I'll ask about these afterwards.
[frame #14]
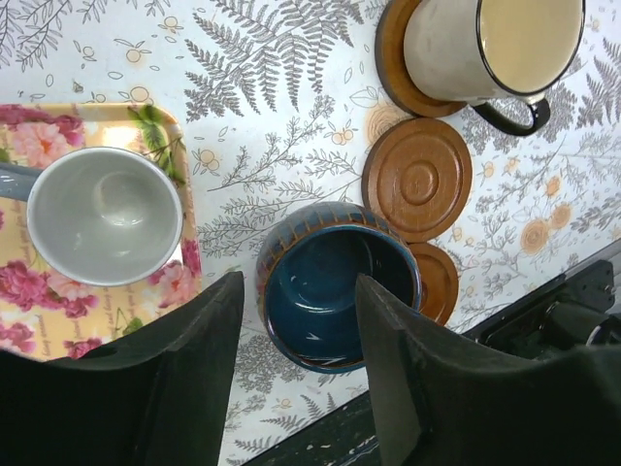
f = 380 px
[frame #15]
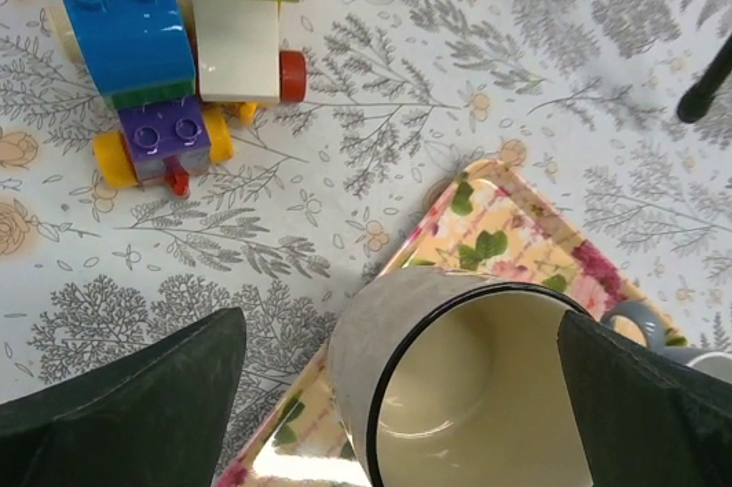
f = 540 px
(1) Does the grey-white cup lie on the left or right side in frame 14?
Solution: left
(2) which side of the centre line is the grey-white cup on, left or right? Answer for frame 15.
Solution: right
